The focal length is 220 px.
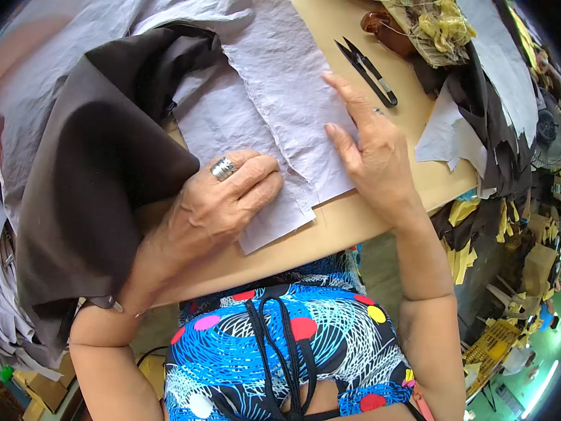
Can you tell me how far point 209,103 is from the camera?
0.178 m

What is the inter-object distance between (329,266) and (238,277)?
129 millimetres

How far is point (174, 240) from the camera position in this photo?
0.515 feet

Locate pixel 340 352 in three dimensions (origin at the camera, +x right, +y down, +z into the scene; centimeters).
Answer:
(5.5, 12.2, 15.3)

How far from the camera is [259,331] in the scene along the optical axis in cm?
16.2

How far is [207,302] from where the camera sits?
254mm

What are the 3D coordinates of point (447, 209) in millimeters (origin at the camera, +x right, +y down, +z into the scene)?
(619, -13, 619)

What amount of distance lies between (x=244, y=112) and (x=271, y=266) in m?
0.156

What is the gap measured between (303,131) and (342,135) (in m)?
0.039

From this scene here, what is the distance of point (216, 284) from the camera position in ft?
0.714

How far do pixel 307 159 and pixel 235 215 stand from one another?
0.305ft

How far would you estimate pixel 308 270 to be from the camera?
26.8cm

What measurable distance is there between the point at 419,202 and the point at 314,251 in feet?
0.397

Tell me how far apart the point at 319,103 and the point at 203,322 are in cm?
24.3

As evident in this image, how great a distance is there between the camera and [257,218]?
205 millimetres

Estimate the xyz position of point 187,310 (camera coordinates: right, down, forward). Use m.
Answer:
(-0.138, 0.149, 0.275)

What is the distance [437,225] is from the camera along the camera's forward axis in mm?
671

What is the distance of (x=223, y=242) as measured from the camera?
16.2 cm
